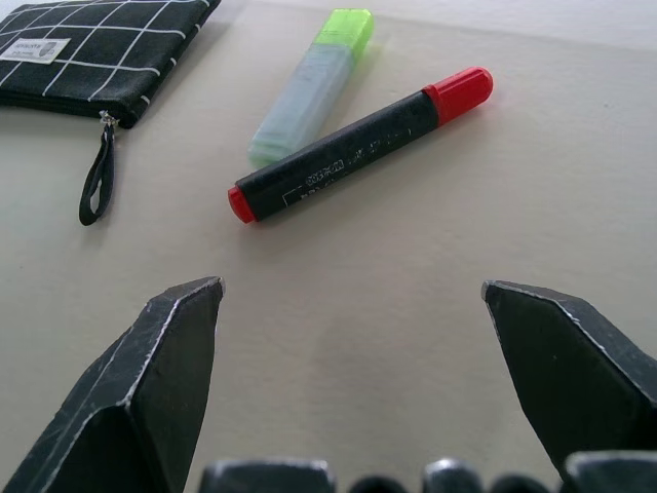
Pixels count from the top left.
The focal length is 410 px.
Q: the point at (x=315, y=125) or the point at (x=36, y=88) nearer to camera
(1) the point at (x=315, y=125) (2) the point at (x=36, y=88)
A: (1)
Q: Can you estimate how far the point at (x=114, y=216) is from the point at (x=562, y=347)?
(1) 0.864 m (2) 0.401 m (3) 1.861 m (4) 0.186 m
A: (4)
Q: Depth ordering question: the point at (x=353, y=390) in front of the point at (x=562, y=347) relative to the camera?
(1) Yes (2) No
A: (2)
